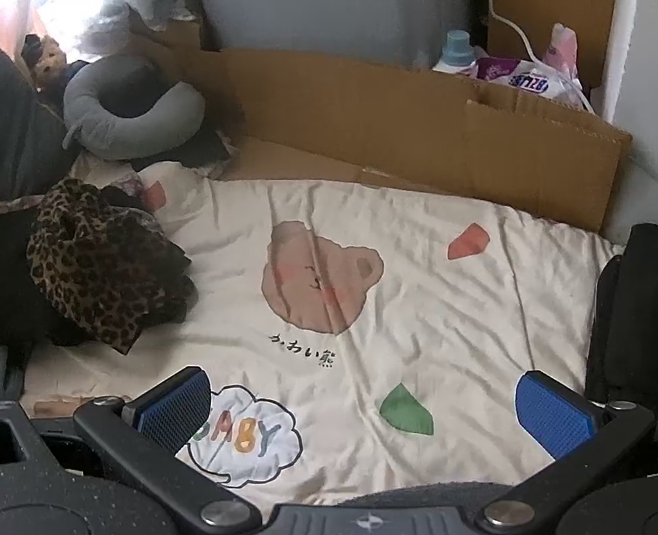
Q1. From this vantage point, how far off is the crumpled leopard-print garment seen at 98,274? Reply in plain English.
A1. The crumpled leopard-print garment seen at 98,274 is at a depth of 0.62 meters.

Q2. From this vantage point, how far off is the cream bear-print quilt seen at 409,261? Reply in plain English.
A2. The cream bear-print quilt seen at 409,261 is at a depth of 0.72 meters.

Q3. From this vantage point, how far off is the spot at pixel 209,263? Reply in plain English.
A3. The spot at pixel 209,263 is at a depth of 0.78 meters.

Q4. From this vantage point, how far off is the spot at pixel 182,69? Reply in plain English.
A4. The spot at pixel 182,69 is at a depth of 0.93 meters.

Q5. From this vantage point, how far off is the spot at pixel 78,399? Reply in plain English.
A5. The spot at pixel 78,399 is at a depth of 0.65 meters.

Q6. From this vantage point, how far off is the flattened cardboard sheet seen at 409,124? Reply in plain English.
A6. The flattened cardboard sheet seen at 409,124 is at a depth of 0.76 meters.

